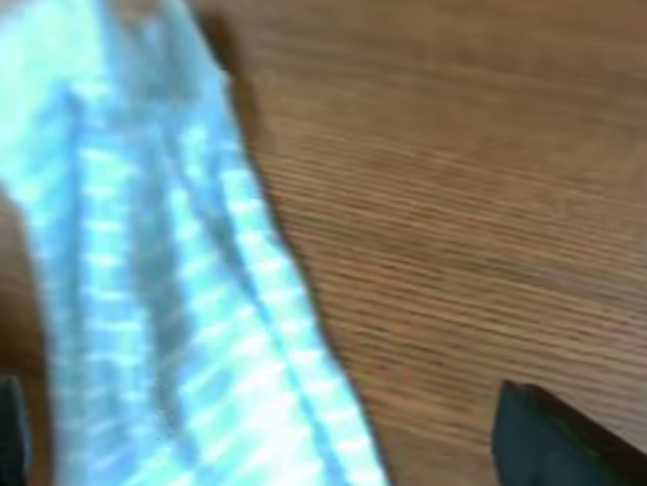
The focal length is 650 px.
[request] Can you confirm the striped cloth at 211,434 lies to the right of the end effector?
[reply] Nope
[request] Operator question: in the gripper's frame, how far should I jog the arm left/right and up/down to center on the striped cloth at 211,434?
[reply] It's 2.0 cm left and 8.8 cm down.
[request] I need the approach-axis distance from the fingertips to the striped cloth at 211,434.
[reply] 7.9 cm along the approach axis.
